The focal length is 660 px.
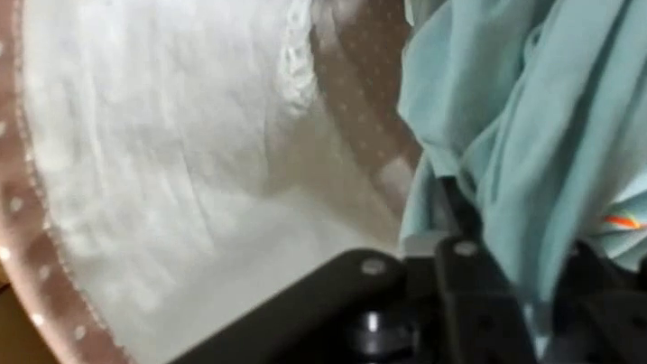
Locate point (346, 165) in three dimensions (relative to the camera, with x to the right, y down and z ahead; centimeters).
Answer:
(1.4, -1.0, 38.5)

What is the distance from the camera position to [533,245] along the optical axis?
0.134 m

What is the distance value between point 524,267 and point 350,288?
0.136 feet

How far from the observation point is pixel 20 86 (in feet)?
0.654

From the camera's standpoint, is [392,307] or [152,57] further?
[152,57]

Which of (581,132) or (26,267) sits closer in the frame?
(581,132)

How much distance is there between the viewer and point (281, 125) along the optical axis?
0.350 meters

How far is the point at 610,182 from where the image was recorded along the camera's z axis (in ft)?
0.439

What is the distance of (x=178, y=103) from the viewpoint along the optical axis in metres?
0.278

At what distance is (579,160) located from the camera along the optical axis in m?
0.134

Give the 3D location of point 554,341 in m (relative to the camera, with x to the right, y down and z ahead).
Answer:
(0.045, 0.031, 0.126)

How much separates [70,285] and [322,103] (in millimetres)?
187

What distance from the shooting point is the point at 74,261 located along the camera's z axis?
236mm

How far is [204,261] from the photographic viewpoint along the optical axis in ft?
0.939

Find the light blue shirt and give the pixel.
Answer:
[594,59]

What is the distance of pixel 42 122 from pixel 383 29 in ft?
0.931

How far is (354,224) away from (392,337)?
248 mm

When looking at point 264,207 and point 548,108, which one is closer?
point 548,108
